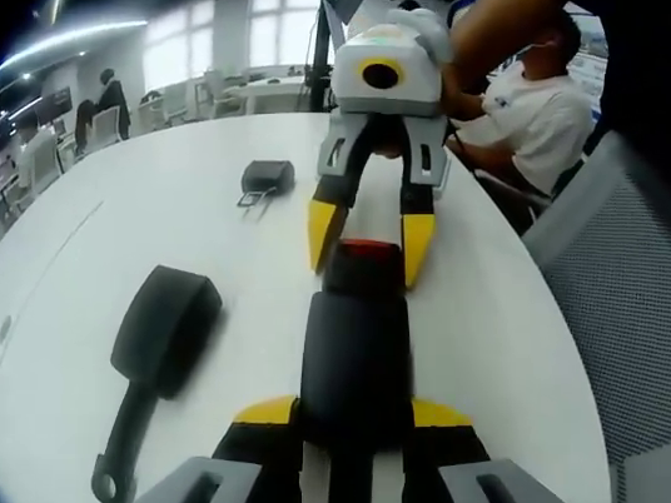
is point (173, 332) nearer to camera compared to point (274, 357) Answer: yep
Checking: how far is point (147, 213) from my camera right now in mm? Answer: 254 mm
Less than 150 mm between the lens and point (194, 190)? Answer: nope
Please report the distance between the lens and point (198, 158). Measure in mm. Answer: 379 mm
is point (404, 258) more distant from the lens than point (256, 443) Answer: yep
